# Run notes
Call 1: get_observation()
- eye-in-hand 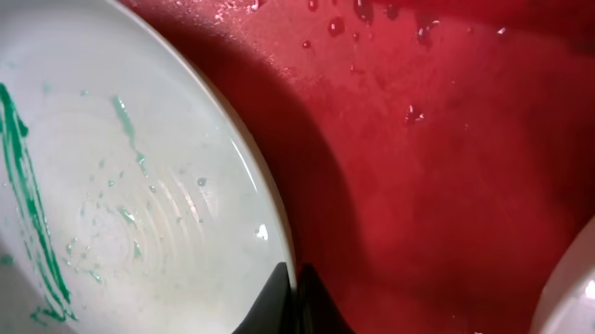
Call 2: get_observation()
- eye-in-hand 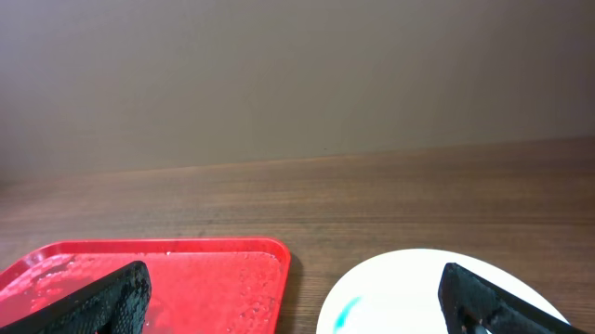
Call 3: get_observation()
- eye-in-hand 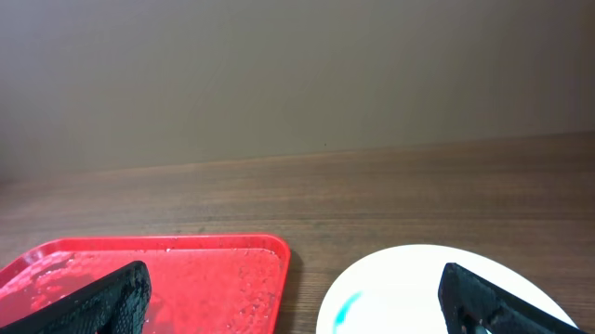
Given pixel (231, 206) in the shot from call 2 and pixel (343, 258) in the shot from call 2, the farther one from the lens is pixel (231, 206) in the shot from call 2.
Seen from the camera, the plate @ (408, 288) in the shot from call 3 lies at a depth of 0.293 metres.
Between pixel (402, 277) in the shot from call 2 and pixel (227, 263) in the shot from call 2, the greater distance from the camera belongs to pixel (227, 263) in the shot from call 2.
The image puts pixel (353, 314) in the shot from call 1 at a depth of 0.105 metres.
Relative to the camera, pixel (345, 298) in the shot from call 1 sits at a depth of 0.104 metres.
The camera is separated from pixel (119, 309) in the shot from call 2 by 0.079 metres.
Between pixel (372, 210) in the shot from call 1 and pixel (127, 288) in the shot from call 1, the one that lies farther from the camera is pixel (127, 288) in the shot from call 1.
